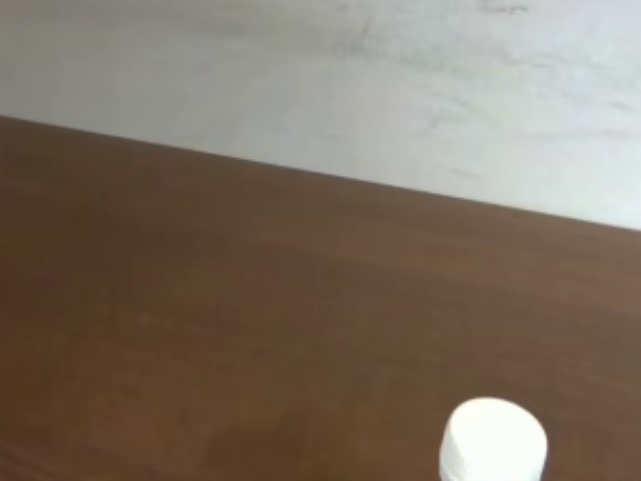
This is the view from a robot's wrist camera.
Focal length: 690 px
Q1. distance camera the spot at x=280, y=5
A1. Approx. 23.4 inches.

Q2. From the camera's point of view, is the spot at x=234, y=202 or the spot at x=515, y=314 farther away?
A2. The spot at x=234, y=202.

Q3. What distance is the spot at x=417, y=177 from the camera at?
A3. Approx. 24.8 inches.

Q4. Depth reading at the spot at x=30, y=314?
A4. Approx. 16.6 inches.

